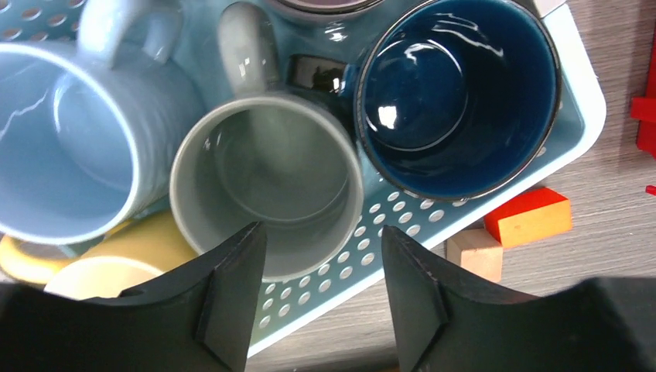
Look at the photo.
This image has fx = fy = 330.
Q1. Tell me by how much the surface at (117, 277) is farther from the camera than the surface at (404, 253).
A1. 5.0 centimeters

Q2. Of the surface at (619, 215) and the surface at (449, 195), is the latter farther from the camera? Yes or no?
A2. no

Q3. So which is further, the surface at (134, 177) or the surface at (575, 248)?
A3. the surface at (575, 248)

Q4. Estimate how far from the lens the surface at (555, 273) is.
A4. 27.7 centimeters

Q5. Kindly provide the distance between the surface at (555, 273) and the surface at (619, 215).
A5. 6.5 centimeters

